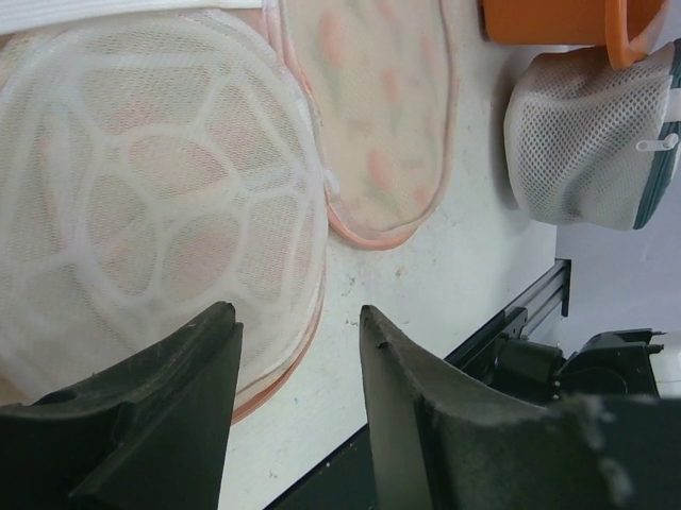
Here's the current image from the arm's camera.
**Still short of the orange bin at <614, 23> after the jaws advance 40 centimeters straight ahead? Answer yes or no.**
no

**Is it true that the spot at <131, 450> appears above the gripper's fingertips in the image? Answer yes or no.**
No.

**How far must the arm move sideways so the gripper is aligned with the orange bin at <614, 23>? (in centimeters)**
Approximately 20.2 centimeters to the right.

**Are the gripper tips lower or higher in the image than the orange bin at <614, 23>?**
In the image, the gripper tips appear lower than the orange bin at <614, 23>.

